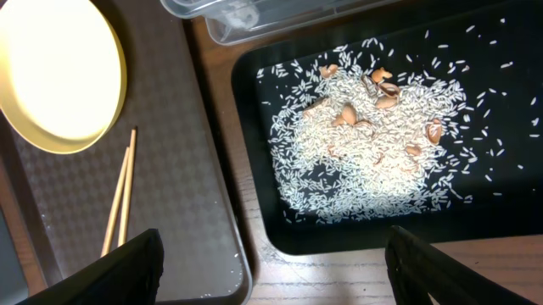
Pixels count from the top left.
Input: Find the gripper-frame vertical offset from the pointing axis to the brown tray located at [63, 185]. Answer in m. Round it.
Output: In the gripper's frame, the vertical correction needed to align with the brown tray located at [63, 185] is 0.12 m down.
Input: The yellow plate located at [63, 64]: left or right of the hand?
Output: Easy: left.
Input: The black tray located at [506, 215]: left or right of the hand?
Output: Easy: right.
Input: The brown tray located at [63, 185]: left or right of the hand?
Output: Easy: left.
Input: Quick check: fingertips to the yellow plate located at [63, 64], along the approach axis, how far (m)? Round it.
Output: 0.26 m more.
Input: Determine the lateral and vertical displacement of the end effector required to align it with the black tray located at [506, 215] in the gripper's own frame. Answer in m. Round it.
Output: Move the gripper 0.20 m right and 0.07 m down.
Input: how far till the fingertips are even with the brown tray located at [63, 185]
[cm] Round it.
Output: The brown tray located at [63, 185]: 23 cm.
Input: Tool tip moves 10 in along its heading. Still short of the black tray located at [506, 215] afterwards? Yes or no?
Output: No.
